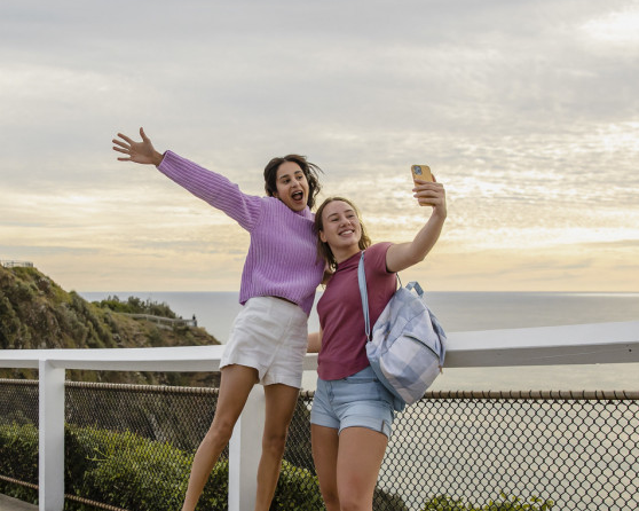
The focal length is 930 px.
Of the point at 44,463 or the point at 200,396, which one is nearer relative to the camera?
the point at 200,396

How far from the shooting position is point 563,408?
4.11 m

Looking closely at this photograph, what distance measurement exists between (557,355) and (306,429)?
6.32 feet

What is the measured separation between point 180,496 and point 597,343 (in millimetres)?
3383

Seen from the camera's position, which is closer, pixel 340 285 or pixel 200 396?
pixel 340 285

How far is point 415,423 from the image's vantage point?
4637mm

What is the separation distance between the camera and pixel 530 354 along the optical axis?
12.9ft

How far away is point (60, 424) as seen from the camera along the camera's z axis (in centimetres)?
722

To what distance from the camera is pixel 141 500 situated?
648 cm

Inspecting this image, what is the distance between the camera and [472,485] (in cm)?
438

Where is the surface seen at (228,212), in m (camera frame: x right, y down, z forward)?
(-0.45, -0.21, 4.56)

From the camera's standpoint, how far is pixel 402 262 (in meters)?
3.86

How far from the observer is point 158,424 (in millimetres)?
6473

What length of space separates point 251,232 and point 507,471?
5.51 feet

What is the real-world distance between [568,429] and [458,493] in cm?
65

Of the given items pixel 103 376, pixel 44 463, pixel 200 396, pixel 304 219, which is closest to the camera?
pixel 304 219

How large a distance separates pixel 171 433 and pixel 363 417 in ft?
9.12

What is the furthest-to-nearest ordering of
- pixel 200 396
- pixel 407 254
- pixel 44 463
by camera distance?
1. pixel 44 463
2. pixel 200 396
3. pixel 407 254

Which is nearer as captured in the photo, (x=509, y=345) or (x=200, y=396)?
(x=509, y=345)

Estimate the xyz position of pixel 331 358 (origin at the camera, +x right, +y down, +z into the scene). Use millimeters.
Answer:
(54, 459, 4117)

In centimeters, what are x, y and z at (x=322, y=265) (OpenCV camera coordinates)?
(1, 5, 457)

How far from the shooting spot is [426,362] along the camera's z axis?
384 cm

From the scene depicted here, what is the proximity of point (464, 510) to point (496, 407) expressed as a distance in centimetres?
60
